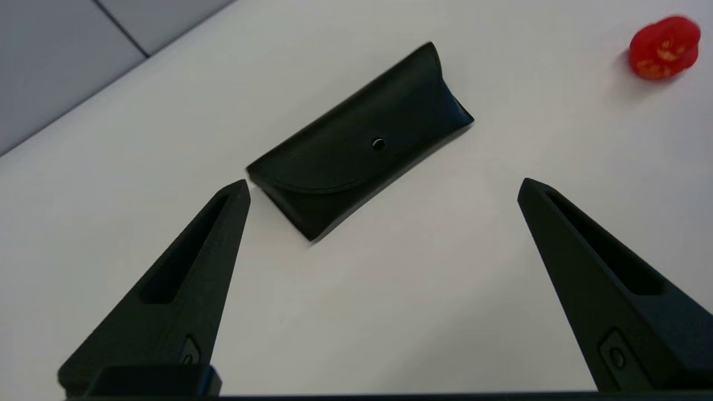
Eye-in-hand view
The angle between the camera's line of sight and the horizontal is 70°.
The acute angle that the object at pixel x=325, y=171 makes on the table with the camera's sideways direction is 37°.
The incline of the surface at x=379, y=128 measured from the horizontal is 19°.
